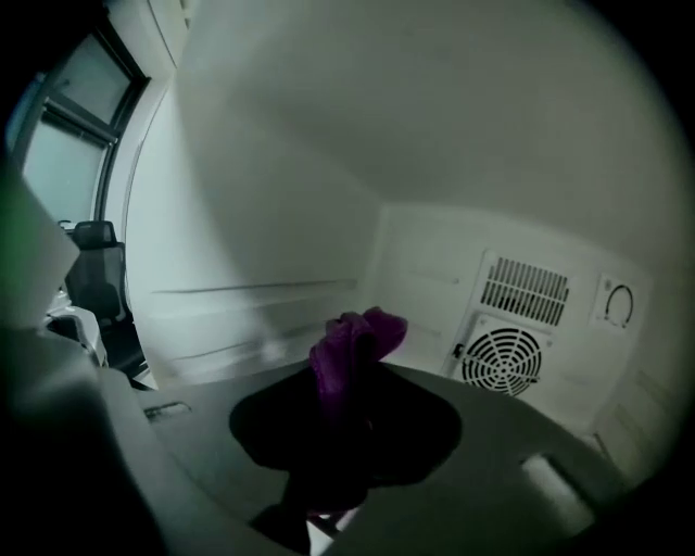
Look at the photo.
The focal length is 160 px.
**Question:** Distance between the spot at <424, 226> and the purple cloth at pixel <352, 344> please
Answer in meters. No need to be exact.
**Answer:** 0.13 meters

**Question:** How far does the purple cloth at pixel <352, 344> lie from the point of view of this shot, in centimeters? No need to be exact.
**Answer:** 8 centimeters

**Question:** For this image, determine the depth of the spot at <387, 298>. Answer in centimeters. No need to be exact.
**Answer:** 18 centimeters

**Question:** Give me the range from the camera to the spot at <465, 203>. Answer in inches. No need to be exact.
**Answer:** 4 inches

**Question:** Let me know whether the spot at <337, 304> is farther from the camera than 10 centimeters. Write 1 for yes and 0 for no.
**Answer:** 1

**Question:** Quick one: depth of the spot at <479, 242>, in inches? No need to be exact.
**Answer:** 5 inches

